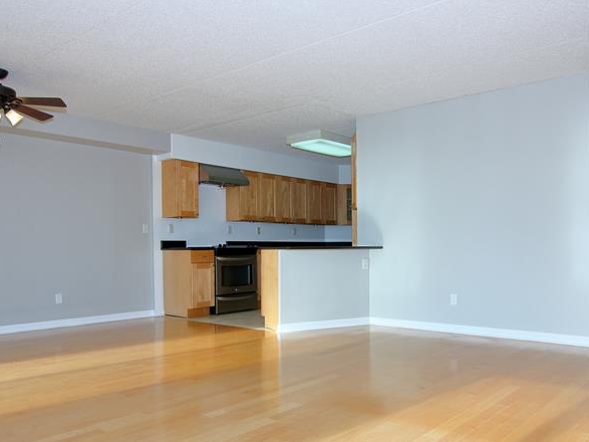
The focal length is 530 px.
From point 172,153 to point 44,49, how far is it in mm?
3187

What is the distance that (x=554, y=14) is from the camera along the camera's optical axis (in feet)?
11.6

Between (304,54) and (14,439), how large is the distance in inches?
130

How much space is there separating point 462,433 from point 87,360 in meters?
3.15

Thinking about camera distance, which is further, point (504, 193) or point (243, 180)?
point (243, 180)

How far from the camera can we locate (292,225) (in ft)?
31.3

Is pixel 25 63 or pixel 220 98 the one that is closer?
pixel 25 63

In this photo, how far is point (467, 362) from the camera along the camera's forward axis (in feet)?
13.5

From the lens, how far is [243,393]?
332cm

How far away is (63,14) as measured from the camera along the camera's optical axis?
3563mm

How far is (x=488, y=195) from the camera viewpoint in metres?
5.31

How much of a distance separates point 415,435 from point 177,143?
571cm

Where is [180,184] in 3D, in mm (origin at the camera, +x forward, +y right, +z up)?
(7362, -1558, 493)

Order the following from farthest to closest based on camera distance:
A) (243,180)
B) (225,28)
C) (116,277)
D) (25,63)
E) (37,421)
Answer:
(243,180) → (116,277) → (25,63) → (225,28) → (37,421)

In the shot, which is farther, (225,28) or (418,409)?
(225,28)

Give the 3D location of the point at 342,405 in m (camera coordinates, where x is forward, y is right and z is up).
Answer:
(3.04, 0.28, -1.06)

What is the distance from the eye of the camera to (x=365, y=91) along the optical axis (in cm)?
534

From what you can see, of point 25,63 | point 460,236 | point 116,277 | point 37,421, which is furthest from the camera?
point 116,277

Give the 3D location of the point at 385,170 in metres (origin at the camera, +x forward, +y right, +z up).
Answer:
(6.13, 1.05, 0.57)

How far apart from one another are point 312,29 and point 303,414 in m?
2.57

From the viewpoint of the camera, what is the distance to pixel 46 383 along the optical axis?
367 centimetres

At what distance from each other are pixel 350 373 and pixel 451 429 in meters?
1.27

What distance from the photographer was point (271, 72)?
4.78 meters
